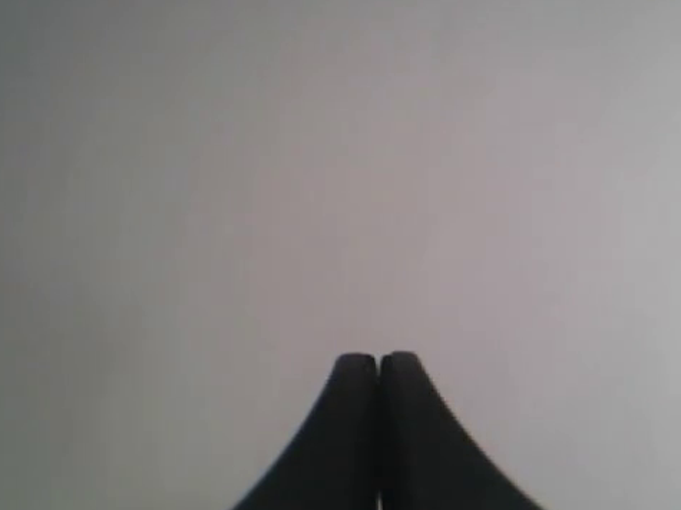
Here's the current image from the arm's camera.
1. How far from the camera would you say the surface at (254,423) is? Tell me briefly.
The distance from the camera to the surface at (254,423) is 78.3 cm.
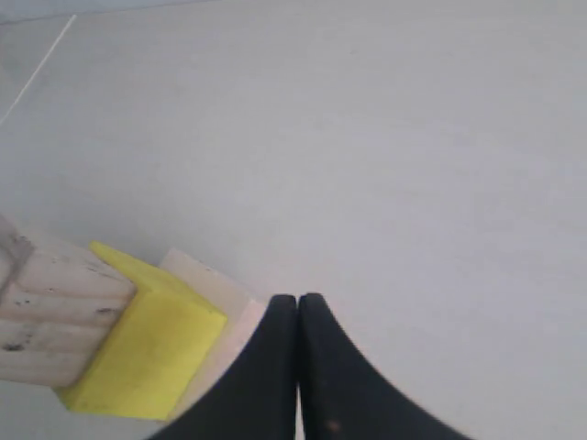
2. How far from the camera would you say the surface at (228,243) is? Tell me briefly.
The distance from the camera to the surface at (228,243) is 38.1 cm.
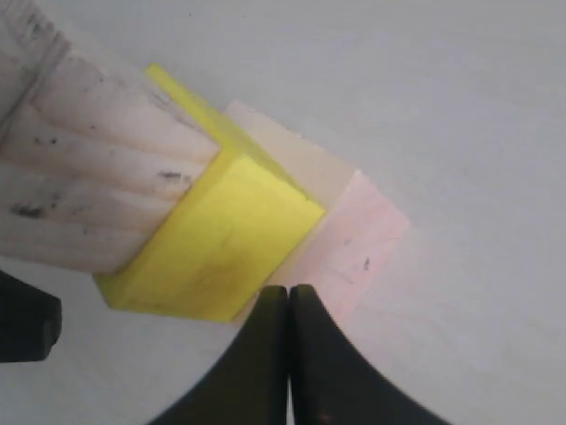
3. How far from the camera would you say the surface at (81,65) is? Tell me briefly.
The distance from the camera to the surface at (81,65) is 9.9 cm.
